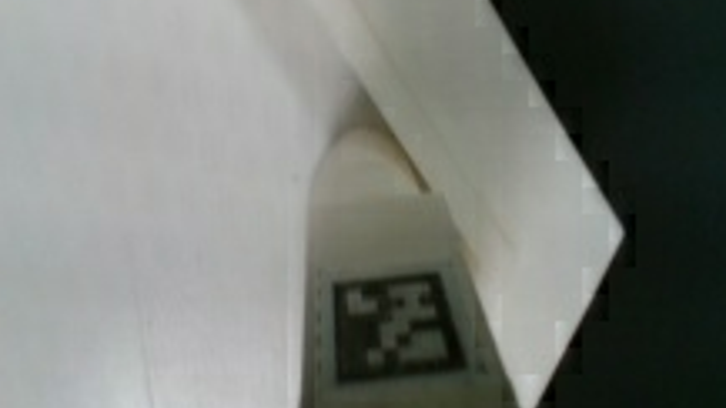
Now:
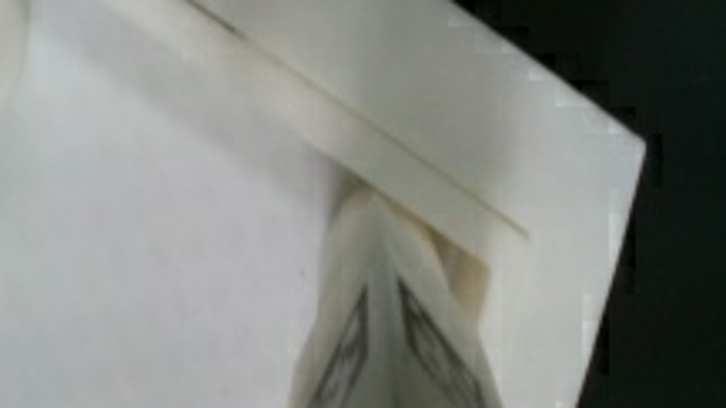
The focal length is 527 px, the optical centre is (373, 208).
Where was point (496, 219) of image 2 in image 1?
[492, 223]
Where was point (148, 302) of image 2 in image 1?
[137, 145]
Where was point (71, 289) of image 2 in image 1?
[59, 94]
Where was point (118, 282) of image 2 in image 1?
[109, 110]
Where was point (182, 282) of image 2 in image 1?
[175, 141]
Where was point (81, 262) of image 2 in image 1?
[74, 72]
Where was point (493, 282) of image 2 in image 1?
[480, 276]
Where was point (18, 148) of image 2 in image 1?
out of view
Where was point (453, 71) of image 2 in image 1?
[478, 69]
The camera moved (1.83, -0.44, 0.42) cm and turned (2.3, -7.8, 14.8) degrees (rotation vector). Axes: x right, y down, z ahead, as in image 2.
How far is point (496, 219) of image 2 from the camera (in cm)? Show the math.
Match in image 1: (492, 223)
Lens distortion: small
Corrected for the turn = (492, 223) rotated by (-2.3, 7.8, -14.8) degrees = (572, 203)
Shift in x = 572 − 496 = 76 px
Pixels from centre = 572 − 373 = 199 px
Depth = (focal length × move right − pixels from centre × move ahead) ÷ shift = (527 × 1.83 − 199 × 0.42) ÷ 76 = (964.41 − 83.58) ÷ 76 = 880.83 ÷ 76 = 11.6 cm
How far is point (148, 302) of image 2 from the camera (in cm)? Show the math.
Match in image 1: (137, 145)
Lens distortion: small, but non-square pixels can throw off triangulation
Depth ≈ 14.4 cm
